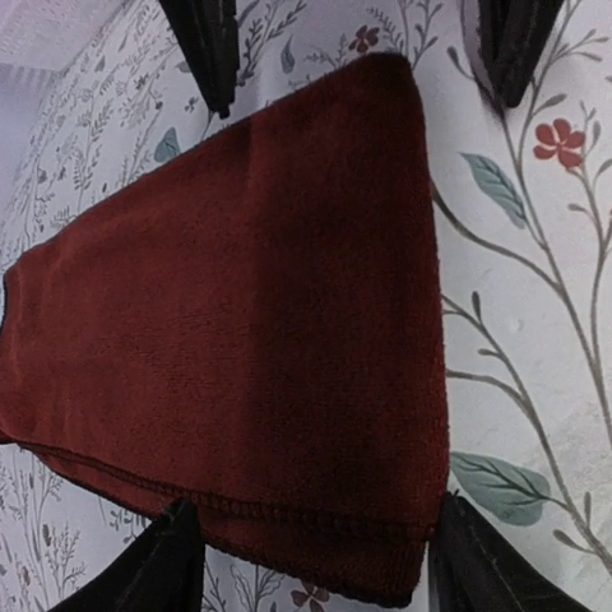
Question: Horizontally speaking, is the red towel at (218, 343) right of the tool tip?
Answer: No

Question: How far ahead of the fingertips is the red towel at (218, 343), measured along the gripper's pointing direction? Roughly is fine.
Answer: ~6 centimetres

